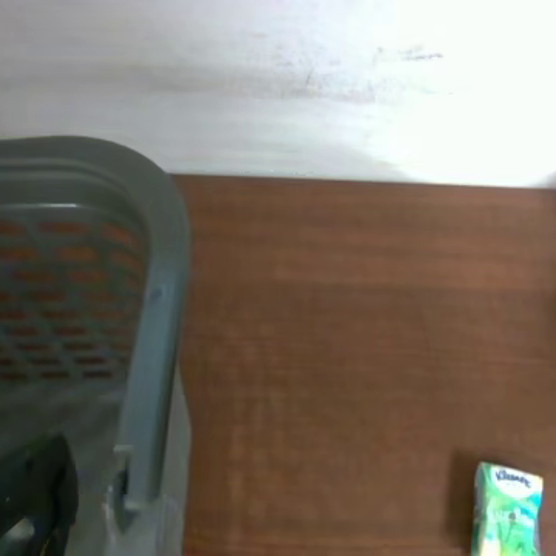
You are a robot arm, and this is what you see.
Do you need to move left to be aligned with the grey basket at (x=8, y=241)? Yep
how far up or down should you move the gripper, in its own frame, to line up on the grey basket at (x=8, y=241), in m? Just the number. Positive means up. -0.032
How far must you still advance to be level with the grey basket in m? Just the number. 0.191
